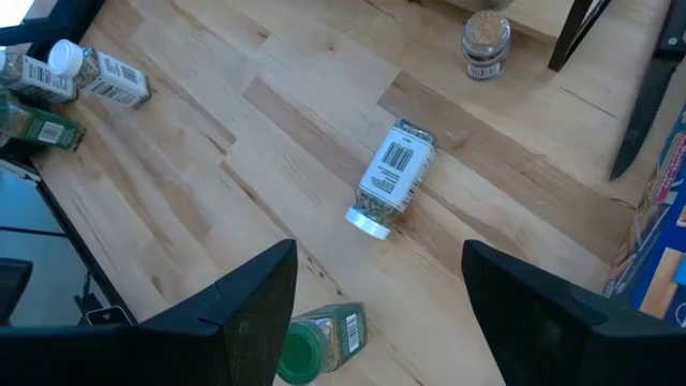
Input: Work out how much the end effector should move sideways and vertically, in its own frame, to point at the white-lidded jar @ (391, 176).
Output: right 27 mm and down 39 mm
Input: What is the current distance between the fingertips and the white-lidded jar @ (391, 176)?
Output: 207 mm
